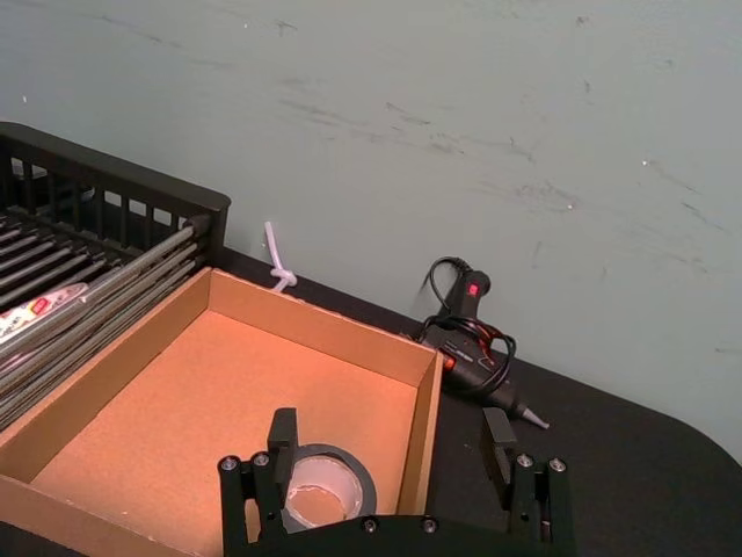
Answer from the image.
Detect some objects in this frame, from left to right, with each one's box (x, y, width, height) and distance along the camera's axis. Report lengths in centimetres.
- cardboard box: [0, 269, 442, 288], 25.3 cm
- black dish rack: [0, 123, 231, 306], 41.0 cm
- white plastic tie: [264, 222, 34, 70], 44.1 cm
- gray tape roll: [282, 443, 95, 90], 24.5 cm

